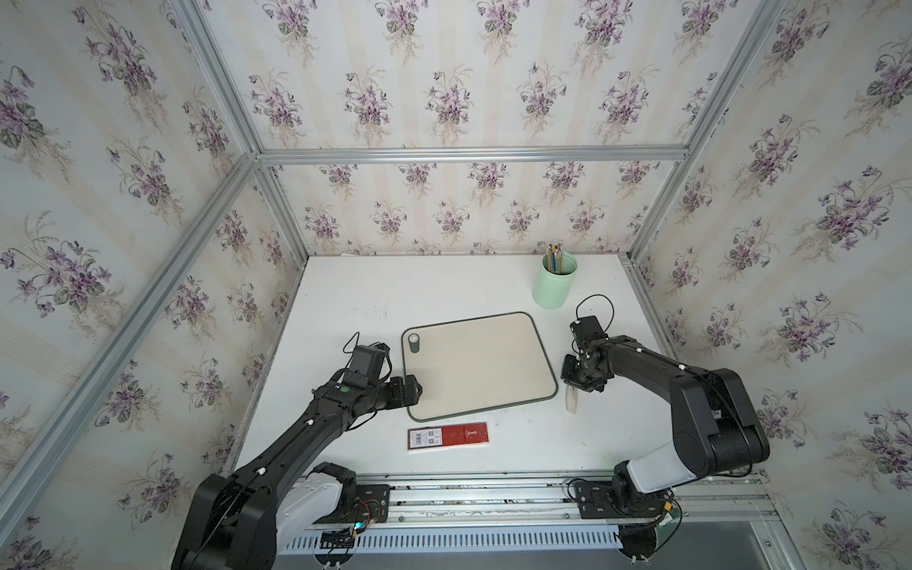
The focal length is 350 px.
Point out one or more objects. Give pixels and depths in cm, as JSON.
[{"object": "mint green pencil cup", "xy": [552, 287], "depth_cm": 102.8}, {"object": "white cleaver knife", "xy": [570, 390], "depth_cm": 89.9}, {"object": "beige green-rimmed cutting board", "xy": [481, 363], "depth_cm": 96.6}, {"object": "red rectangular box", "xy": [459, 434], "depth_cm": 82.6}, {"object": "coloured pencils bundle", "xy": [554, 253], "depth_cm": 99.3}]
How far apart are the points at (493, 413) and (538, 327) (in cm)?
30.8
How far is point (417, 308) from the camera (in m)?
1.092
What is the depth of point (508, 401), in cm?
88.2
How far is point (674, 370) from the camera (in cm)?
52.4
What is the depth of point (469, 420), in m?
0.865
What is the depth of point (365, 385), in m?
0.658
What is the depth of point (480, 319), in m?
1.058
